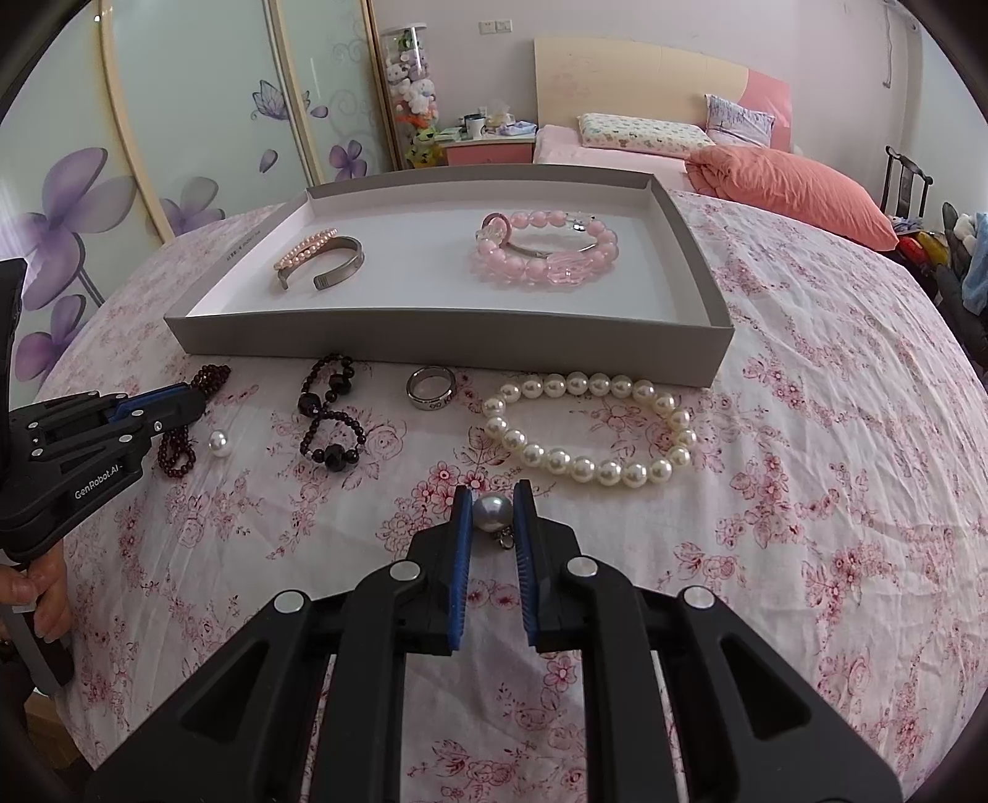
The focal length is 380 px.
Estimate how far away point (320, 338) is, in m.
0.166
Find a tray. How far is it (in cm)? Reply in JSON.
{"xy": [427, 249], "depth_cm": 24.2}
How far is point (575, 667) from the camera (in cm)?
9.0
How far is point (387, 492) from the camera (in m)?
0.133
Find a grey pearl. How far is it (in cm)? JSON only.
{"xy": [492, 508], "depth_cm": 11.8}
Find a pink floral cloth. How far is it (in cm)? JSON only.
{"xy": [807, 539], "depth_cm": 10.0}
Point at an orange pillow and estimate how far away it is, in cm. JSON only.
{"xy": [780, 182], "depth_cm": 70.2}
